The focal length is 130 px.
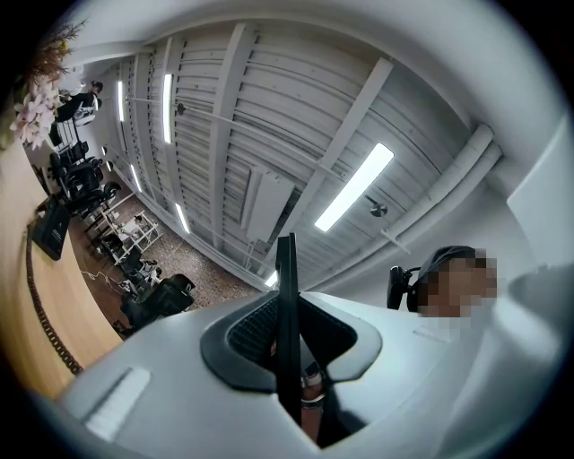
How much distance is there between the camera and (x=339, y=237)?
94.16 inches

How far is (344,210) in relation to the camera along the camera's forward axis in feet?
4.699

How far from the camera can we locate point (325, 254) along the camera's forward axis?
9.221 ft

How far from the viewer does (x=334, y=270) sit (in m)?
2.315

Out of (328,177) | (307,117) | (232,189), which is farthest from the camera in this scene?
(232,189)

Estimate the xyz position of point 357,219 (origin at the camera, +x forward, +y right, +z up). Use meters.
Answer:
(2.031, 1.148, 0.144)

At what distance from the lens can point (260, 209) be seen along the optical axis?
7.382 feet

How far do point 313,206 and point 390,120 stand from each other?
1.625 meters

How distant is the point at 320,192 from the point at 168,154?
11.599 ft

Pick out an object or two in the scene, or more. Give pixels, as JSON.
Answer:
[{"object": "thin black slab", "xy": [287, 296]}]

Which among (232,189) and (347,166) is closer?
(347,166)

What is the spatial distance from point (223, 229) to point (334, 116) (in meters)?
3.689

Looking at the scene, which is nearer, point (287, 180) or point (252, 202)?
point (287, 180)

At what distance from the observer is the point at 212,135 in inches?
65.74

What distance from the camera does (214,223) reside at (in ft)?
10.358

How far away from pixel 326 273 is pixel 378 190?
1751 millimetres

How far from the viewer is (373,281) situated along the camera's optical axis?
77.77 inches

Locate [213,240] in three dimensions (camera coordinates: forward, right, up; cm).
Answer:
(384.9, -221.9, -38.8)
